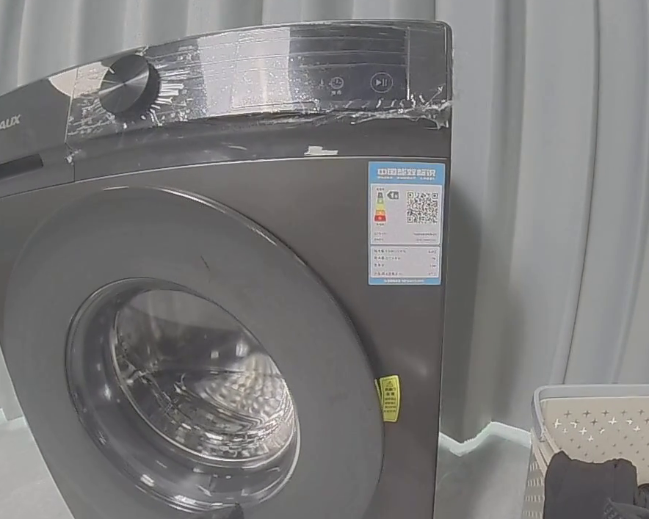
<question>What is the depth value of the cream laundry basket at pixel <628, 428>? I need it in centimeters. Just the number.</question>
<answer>54.0</answer>
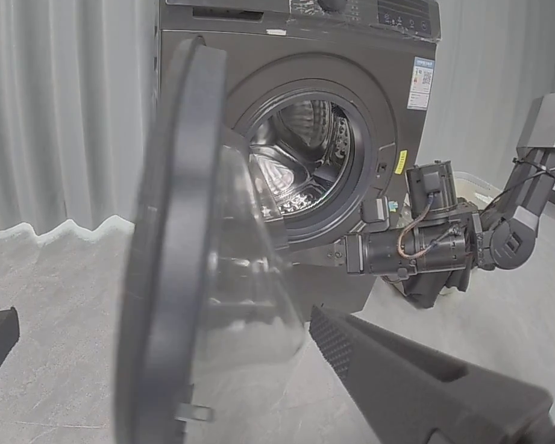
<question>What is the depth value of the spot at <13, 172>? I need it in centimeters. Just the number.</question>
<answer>83.9</answer>
